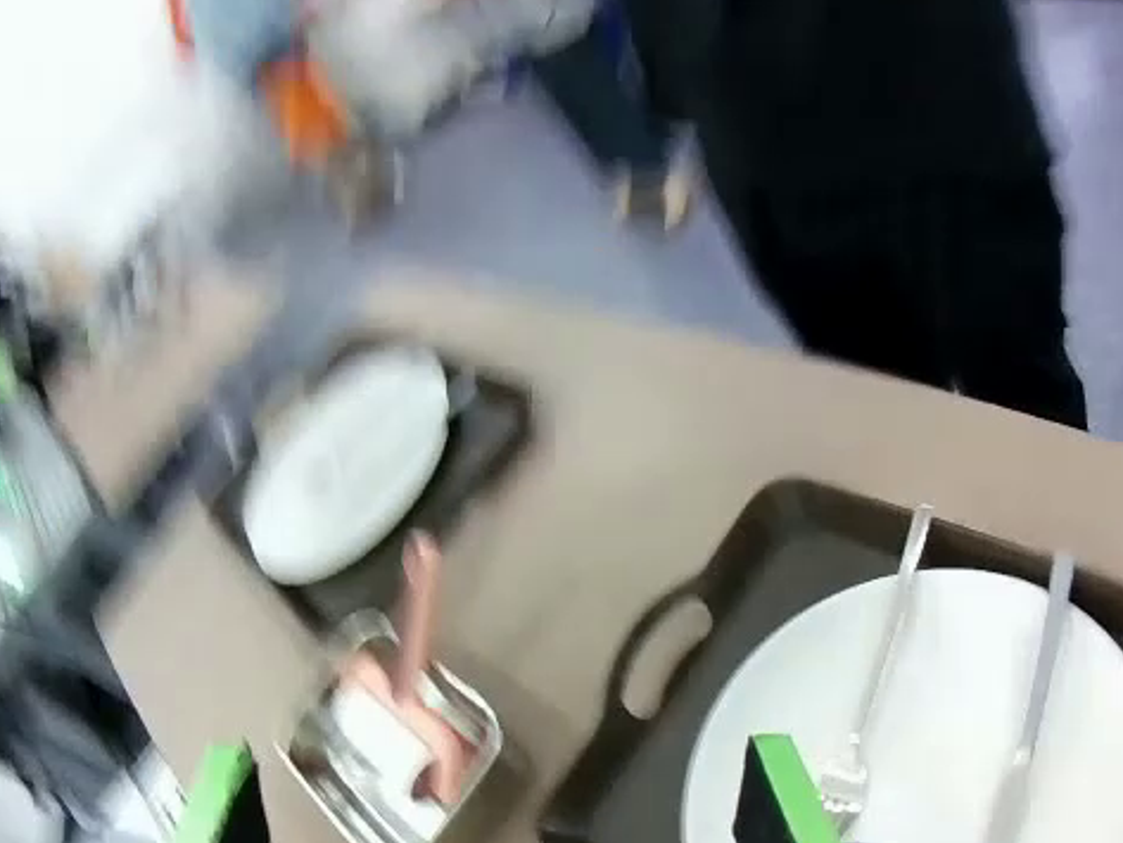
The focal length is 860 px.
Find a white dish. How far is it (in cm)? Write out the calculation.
Pixel: (357, 457)
Edges: (256, 556), (443, 370)
Size in pixels = sqrt((443 - 256)^2 + (556 - 370)^2) = 264 px
True size: about 28.1 cm
Depth = focal length * true size / size in pixels = 860 * 28.1 / 264 = 91.5 cm
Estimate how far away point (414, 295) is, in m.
1.055
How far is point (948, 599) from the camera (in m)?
0.440
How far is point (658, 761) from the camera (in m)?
0.508
